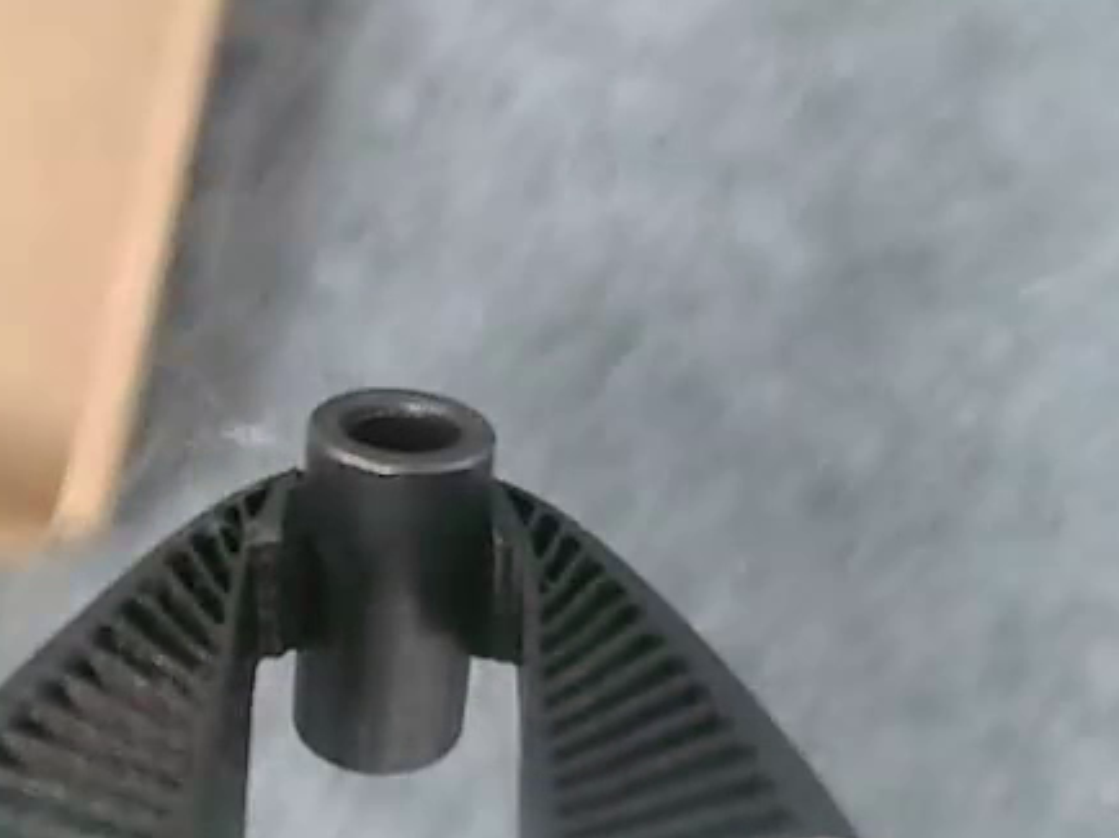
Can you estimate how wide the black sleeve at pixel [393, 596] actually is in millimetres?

22

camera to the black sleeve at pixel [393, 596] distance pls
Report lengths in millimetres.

110

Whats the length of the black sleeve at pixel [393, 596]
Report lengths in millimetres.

38

